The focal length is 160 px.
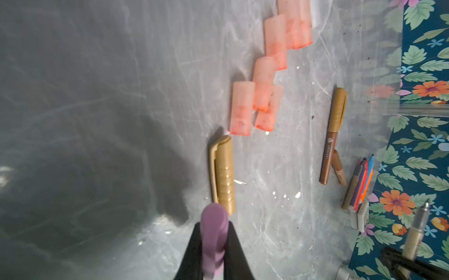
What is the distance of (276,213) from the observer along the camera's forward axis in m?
0.189

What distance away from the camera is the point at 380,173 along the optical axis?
659 mm

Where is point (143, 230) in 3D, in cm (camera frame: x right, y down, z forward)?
(-4.4, 5.0, 9.5)

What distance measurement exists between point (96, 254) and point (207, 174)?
2.90 inches

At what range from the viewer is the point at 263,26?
123mm

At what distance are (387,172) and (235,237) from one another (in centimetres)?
90.6

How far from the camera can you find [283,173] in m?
0.182

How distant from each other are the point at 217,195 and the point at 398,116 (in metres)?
0.997

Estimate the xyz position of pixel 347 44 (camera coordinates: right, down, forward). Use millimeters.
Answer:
(193, -132, 228)

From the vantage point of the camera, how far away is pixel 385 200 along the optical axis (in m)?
0.621

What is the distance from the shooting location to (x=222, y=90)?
0.111 meters

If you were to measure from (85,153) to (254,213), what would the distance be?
0.149m

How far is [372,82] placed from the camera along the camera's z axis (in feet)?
1.119

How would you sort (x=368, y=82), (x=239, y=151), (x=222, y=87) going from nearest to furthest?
(x=222, y=87)
(x=239, y=151)
(x=368, y=82)

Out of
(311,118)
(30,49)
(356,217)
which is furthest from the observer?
(356,217)

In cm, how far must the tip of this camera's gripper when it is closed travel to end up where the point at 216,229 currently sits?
2.7

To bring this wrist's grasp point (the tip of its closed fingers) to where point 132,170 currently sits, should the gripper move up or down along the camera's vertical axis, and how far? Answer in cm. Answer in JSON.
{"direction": "up", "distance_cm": 3.6}

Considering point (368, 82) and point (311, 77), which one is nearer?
point (311, 77)

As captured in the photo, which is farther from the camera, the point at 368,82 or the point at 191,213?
the point at 368,82

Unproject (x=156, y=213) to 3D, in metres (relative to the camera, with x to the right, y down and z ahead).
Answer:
(-0.037, 0.042, 0.098)

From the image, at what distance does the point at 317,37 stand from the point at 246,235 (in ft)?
0.705

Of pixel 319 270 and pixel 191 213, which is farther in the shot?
pixel 319 270

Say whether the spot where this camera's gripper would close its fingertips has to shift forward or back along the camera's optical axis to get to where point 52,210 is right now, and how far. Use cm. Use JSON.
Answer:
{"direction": "back", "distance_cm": 2.5}

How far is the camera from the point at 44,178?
0.066 m

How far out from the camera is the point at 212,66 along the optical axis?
10.3 centimetres

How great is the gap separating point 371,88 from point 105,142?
491mm

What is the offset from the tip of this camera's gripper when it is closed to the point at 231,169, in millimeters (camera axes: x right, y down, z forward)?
(12, -32, 19)
